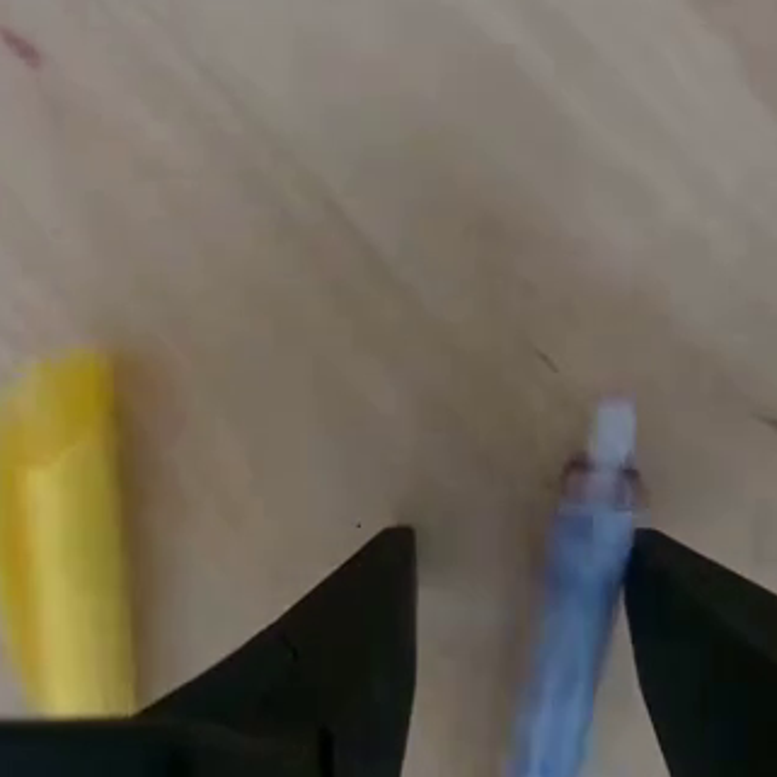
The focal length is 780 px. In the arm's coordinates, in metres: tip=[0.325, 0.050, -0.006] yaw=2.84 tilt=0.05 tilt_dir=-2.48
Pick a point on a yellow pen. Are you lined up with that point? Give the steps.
Yellow pen: at (56, 567)
Spot straight below the gripper: (515, 546)
Gap right in the image: about -0.062 m
Gap up in the image: about 0.001 m
Image right, in the arm's axes = (cos(yaw), sin(yaw)) = (cos(2.84), sin(2.84)) = (-0.955, 0.297)
Image up, in the arm's axes = (-sin(yaw), cos(yaw)) = (-0.297, -0.955)
Move = gap right * image right + gap up * image up = -0.062 * (-0.955, 0.297) + 0.001 * (-0.297, -0.955) = (0.059, -0.019) m
Goal = tip + move = (0.325, 0.050) + (0.059, -0.019) = (0.384, 0.031) m
Distance to move = sqrt(0.059^2 + (-0.019)^2) = 0.062 m
Lined up (within 0.02 m)? 0.062 >= 0.02, so no
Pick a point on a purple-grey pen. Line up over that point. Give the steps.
Purple-grey pen: at (572, 620)
Spot straight below the gripper: (515, 546)
Gap right in the image: about 0.007 m
Gap up in the image: about -0.009 m
Image right, in the arm's axes = (cos(yaw), sin(yaw)) = (cos(2.84), sin(2.84)) = (-0.955, 0.297)
Image up, in the arm's axes = (-sin(yaw), cos(yaw)) = (-0.297, -0.955)
Move = gap right * image right + gap up * image up = 0.007 * (-0.955, 0.297) + (-0.009) * (-0.297, -0.955) = (-0.004, 0.011) m
Goal = tip + move = (0.325, 0.050) + (-0.004, 0.011) = (0.321, 0.061) m
Distance to move = sqrt((-0.004)^2 + 0.011^2) = 0.012 m
Lined up already (within 0.02 m)? 0.012 < 0.02, so yes
